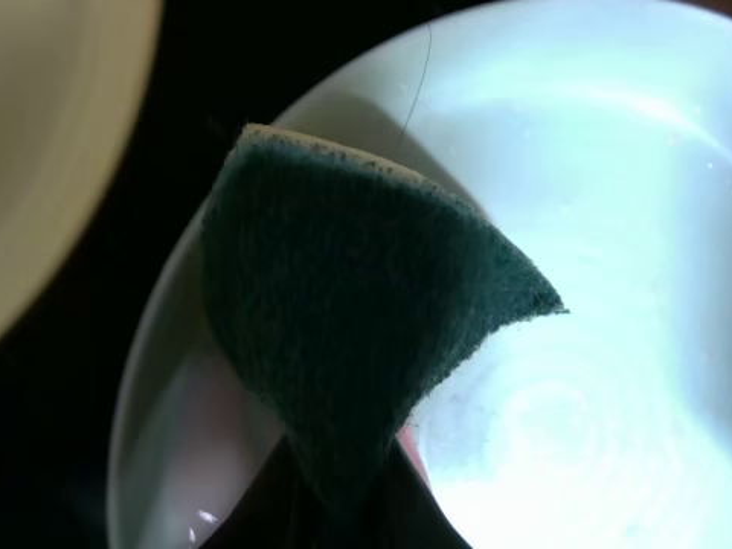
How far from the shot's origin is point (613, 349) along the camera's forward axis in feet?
0.408

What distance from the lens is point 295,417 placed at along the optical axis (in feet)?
0.255

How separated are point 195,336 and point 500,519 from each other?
0.083m

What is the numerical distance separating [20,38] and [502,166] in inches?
3.78

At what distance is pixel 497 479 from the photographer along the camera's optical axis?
4.65 inches

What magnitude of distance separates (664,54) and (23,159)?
13.1cm

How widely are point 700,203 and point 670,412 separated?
53mm

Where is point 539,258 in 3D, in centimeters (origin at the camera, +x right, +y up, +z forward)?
(4.0, 0.4, 11.8)

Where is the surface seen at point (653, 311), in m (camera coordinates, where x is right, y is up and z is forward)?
(0.071, -0.009, 0.126)

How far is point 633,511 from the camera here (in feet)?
0.419

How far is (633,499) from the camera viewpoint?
128mm

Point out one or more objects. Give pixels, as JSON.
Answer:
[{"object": "dark green sponge", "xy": [349, 290]}]

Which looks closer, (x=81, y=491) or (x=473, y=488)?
(x=81, y=491)

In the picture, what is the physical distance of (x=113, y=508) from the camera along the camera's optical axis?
9.1 cm

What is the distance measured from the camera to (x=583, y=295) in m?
0.122

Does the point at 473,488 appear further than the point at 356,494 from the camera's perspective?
Yes

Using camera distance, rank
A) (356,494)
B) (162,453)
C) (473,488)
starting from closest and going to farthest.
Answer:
1. (356,494)
2. (162,453)
3. (473,488)

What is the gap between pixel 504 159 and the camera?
0.113 metres
